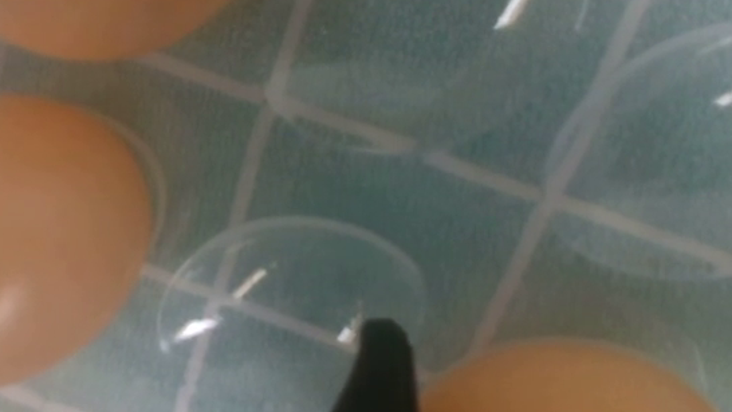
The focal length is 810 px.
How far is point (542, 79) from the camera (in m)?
0.125
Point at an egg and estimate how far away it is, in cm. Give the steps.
Pixel: (24, 206)
Endpoints: (23, 97), (23, 379)
Span in the image = 379 - 97 = 282 px
True span ~ 4.3 cm
Distance from the camera = focal length * true span / span in the image = 810 * 4.3 / 282 = 12.4 cm
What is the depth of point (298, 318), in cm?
15.0
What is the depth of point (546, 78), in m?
0.125
